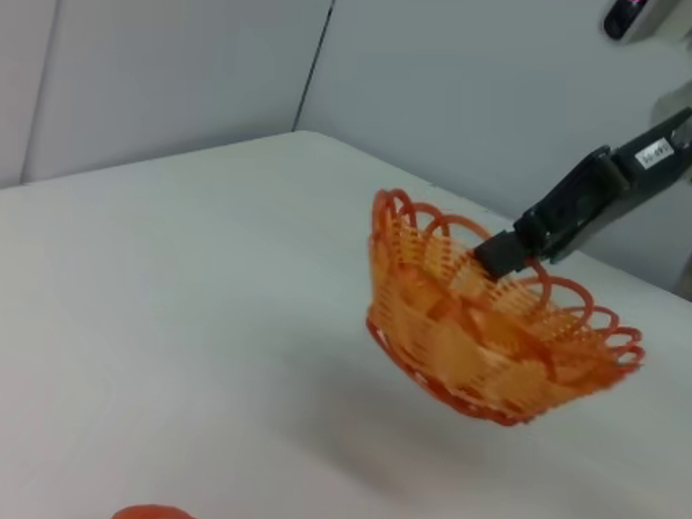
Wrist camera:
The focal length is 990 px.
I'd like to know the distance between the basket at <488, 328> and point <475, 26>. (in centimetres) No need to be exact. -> Somewhere around 54 cm.
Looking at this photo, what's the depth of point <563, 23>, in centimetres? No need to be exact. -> It's about 85 cm away.
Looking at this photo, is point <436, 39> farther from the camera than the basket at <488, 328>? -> yes
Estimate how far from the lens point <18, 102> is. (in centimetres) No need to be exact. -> Estimated at 59 cm.
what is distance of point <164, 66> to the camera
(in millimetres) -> Estimated at 718 mm.
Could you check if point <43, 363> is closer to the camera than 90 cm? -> yes
